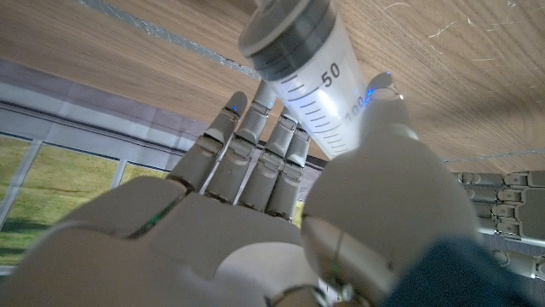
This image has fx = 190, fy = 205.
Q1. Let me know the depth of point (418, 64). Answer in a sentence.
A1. Judging by eye, point (418, 64) is 221 mm from the camera.

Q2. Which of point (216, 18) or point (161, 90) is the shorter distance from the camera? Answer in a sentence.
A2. In the depth comparison of point (216, 18) and point (161, 90), the closer one is point (216, 18).

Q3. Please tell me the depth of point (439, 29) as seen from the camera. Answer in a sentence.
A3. Point (439, 29) lies at roughly 180 mm from the camera.

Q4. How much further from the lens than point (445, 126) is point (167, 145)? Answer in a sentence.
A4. Along the optical axis, point (167, 145) is offset behind point (445, 126) by 101 mm.

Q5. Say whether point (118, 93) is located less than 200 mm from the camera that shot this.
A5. no

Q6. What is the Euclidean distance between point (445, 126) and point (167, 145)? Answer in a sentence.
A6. A string stretched from point (445, 126) to point (167, 145) would measure 566 mm.

